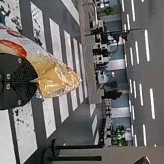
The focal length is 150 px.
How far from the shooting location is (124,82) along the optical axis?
46.381 ft

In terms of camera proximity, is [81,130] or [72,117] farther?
[81,130]

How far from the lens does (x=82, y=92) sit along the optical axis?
18.491 ft

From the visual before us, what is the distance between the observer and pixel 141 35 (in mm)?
6981

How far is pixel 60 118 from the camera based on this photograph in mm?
3181

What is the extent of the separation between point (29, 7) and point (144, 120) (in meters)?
7.689

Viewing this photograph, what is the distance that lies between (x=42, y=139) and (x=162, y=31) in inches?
165.75

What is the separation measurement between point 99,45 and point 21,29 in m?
7.459

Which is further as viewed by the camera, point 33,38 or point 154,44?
point 154,44

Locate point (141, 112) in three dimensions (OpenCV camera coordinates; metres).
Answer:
(3.514, 1.811, 8.746)

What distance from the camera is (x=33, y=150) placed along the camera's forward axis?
2.082 meters

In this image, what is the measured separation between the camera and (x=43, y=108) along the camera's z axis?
8.124ft

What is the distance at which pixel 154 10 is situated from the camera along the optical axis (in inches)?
189.79

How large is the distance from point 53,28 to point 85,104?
11.543ft

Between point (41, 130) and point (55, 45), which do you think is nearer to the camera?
point (41, 130)

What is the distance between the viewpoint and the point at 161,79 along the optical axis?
472.7cm

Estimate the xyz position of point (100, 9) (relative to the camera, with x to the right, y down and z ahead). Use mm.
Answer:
(1693, -6560, 13227)
